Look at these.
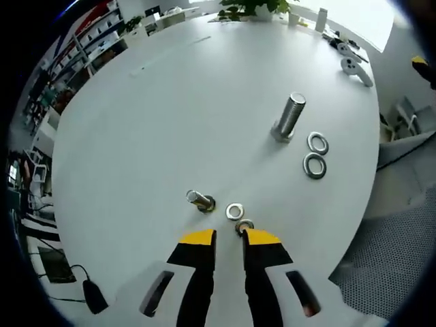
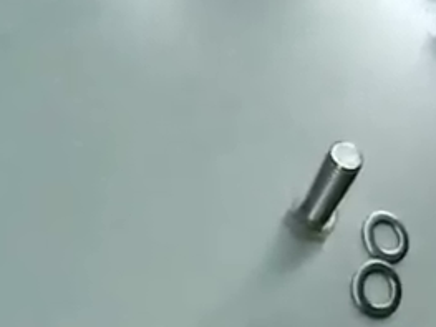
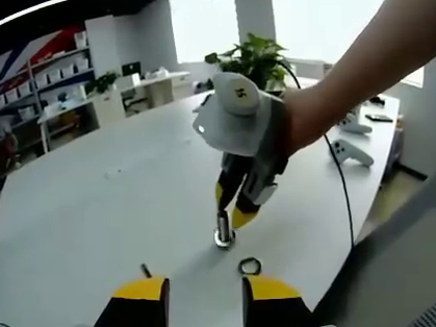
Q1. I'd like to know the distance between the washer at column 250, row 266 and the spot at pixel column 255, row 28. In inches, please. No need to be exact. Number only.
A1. 116

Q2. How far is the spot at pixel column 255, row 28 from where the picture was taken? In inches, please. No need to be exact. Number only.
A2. 98

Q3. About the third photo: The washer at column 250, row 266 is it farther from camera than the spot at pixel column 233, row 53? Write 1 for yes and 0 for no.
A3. 0

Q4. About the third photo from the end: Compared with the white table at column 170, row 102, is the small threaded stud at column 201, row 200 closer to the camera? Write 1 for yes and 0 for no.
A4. 1

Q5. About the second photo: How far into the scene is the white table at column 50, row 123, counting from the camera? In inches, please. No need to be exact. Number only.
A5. 10

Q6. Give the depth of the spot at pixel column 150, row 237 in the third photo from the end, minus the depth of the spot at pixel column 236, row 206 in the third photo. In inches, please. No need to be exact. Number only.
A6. -5

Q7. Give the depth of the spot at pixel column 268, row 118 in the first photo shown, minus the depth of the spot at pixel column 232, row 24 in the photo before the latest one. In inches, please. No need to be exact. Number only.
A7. -6

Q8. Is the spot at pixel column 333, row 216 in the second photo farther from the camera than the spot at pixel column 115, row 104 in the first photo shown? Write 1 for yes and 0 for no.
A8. 0

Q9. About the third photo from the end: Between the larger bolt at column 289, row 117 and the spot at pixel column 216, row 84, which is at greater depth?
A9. spot at pixel column 216, row 84

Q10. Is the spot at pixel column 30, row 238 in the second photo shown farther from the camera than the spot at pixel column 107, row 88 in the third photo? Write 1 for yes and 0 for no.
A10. 0

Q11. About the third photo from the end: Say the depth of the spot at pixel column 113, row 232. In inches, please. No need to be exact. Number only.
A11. 6

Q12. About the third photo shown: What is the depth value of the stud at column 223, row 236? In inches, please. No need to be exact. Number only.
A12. 13

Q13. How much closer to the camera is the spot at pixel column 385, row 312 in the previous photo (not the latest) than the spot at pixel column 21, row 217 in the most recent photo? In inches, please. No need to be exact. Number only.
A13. 10

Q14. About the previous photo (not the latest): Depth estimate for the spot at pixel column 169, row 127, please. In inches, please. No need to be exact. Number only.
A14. 10

